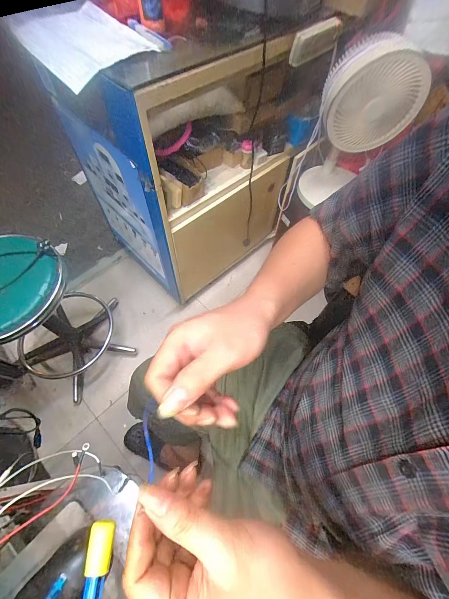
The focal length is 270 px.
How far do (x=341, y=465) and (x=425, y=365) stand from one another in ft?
0.46

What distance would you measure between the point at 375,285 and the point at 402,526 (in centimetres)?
22.3

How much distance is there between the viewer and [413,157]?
9.73 inches

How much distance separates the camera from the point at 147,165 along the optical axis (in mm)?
615

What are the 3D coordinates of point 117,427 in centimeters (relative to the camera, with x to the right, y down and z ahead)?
(-40.7, 48.7, 103.3)

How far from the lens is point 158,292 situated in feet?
4.24

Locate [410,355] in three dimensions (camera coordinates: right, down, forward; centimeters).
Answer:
(17.4, 5.2, 25.4)

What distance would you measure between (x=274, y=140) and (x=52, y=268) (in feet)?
2.85

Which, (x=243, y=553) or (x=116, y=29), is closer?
(x=243, y=553)

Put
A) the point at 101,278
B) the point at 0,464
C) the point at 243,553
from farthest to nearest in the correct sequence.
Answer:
1. the point at 101,278
2. the point at 0,464
3. the point at 243,553

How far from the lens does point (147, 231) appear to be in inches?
36.39

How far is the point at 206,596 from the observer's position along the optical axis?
0.545 feet

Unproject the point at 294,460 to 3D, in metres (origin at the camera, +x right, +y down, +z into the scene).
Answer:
(0.094, 0.214, 0.362)

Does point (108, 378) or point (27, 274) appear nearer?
point (27, 274)

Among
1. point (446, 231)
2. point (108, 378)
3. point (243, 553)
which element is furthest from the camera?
point (108, 378)

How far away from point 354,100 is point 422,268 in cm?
71.2

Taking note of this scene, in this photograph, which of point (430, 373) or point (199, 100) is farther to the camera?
point (199, 100)

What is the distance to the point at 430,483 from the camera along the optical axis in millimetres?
207

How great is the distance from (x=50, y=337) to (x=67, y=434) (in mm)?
424

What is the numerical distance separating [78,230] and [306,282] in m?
1.91

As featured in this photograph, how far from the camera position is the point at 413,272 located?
0.844 feet

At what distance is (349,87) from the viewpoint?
690 mm

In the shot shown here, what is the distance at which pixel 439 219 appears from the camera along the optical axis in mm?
230
